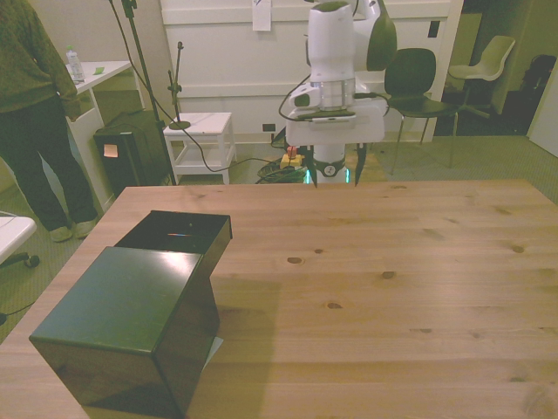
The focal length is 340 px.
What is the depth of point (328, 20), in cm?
58.1
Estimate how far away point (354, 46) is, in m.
0.613
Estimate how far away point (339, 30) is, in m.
0.585
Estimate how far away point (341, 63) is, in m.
0.610
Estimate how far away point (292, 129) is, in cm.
69.6
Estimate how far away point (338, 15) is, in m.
0.579
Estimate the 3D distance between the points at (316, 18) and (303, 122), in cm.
18.4
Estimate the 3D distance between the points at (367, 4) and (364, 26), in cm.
10.3
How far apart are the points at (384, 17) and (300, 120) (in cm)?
24.9
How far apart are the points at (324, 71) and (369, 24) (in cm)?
14.3
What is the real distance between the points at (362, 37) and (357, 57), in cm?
3.4
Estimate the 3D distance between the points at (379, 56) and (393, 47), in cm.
3.1
